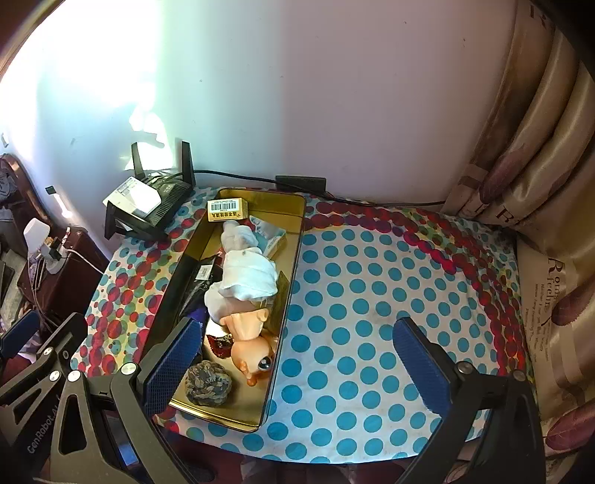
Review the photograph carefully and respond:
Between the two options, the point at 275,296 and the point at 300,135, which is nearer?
the point at 275,296

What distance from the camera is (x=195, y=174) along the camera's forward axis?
44.0 cm

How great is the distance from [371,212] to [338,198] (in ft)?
0.245

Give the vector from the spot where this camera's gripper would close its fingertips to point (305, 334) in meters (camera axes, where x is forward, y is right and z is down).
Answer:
(0.151, 0.010, 0.067)

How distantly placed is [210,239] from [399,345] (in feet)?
1.091

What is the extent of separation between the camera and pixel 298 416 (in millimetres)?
216

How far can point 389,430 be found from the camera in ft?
0.655

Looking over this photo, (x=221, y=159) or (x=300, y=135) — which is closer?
(x=300, y=135)

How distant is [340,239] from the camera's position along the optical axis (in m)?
0.375

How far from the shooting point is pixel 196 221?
1.291 ft

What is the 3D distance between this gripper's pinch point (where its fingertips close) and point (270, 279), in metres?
0.123

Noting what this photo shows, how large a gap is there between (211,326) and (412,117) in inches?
17.58

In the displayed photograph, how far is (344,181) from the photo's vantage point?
1.403 ft

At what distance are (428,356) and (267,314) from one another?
0.173 m

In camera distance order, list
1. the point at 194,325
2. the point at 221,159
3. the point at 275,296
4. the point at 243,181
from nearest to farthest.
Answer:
the point at 194,325 < the point at 275,296 < the point at 221,159 < the point at 243,181

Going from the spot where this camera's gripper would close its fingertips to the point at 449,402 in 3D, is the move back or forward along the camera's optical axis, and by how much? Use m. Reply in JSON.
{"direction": "back", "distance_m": 0.080}

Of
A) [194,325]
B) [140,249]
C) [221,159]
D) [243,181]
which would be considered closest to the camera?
[194,325]

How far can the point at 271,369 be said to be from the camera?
0.210 m

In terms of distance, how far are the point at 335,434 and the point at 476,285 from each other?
1.113 feet

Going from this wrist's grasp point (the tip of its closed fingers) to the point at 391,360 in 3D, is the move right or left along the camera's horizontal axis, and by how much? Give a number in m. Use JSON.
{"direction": "right", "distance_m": 0.122}

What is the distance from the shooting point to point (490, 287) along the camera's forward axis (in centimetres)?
31.2

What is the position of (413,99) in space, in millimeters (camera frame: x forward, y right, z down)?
(274, 189, -248)

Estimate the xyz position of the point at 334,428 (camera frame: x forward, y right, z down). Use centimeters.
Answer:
(20.6, 4.4, 20.4)

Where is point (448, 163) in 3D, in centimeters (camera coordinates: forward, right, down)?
(34.9, 29.5, -17.5)

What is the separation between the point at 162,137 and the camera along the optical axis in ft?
1.206

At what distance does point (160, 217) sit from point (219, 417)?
0.331m
